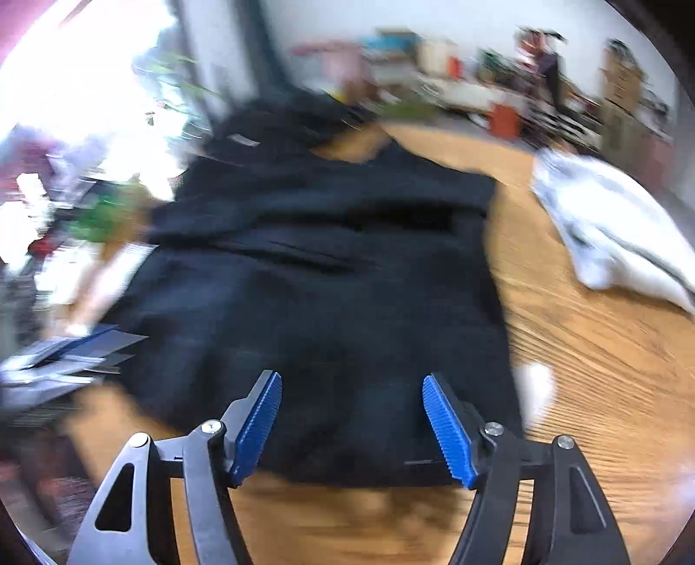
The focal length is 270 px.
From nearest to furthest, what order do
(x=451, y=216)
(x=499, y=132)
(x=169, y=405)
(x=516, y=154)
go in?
(x=169, y=405) < (x=451, y=216) < (x=516, y=154) < (x=499, y=132)

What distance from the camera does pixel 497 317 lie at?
148mm

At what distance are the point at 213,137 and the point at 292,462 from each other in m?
0.426

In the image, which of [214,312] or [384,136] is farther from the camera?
[384,136]

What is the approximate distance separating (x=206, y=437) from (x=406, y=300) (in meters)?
0.125

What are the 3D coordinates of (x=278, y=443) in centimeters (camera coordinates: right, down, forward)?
(-3.2, 6.5, 10.7)

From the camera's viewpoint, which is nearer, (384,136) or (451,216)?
(451,216)

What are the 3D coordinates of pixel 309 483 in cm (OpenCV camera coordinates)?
(-1.8, 8.5, 10.4)

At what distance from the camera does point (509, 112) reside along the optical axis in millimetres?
1230

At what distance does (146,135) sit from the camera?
414 mm

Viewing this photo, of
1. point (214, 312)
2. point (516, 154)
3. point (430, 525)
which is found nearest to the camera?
point (430, 525)

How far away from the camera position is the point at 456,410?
82 mm

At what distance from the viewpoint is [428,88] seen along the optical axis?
1393 millimetres

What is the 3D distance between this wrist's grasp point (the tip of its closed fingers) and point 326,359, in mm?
15

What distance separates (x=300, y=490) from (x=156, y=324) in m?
0.140

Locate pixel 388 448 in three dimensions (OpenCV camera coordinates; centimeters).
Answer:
(1.7, 6.3, 10.3)

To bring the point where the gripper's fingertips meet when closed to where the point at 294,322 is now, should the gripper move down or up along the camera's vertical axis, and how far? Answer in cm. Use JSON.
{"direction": "up", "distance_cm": 2.5}

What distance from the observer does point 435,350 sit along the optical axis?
0.133 meters

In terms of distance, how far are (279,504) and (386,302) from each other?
12.7cm

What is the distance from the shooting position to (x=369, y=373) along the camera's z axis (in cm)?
12.7

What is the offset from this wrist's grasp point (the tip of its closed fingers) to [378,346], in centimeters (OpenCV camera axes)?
(1.4, -1.4, 0.7)

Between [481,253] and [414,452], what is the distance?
145 millimetres

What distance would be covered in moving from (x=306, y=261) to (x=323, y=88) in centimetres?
36.5

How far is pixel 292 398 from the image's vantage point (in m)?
0.120

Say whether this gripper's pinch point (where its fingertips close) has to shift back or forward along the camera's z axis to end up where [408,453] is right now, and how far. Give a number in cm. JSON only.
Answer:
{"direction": "back", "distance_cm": 2.8}

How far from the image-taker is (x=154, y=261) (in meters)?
0.196

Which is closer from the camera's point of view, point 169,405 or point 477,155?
point 169,405
